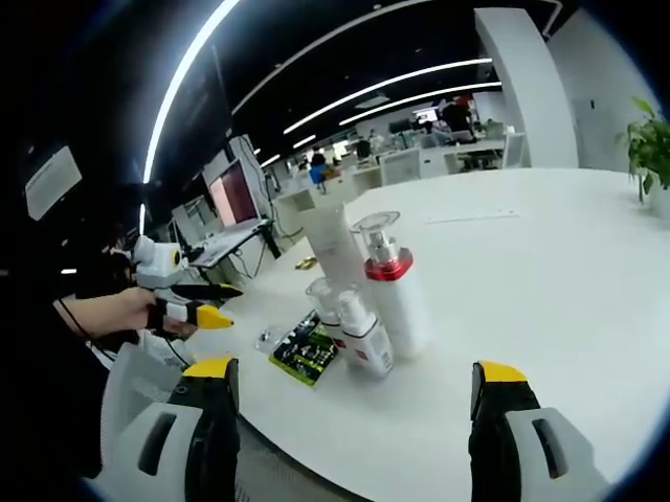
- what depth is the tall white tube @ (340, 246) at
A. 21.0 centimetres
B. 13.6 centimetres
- A.
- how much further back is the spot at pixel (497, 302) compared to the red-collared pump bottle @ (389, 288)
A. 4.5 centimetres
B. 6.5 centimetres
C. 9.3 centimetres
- B.
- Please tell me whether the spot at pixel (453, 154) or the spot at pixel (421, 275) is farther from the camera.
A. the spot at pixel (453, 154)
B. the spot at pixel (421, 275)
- A.
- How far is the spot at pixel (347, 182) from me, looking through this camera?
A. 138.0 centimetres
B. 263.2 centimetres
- B.
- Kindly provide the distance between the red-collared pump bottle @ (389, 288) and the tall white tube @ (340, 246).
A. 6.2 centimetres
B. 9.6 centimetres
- A.
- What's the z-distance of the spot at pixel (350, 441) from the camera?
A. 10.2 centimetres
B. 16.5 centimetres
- B.
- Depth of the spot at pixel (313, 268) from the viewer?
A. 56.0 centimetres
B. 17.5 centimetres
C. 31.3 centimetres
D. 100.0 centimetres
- A.
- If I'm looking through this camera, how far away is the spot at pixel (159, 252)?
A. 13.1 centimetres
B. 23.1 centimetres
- B.
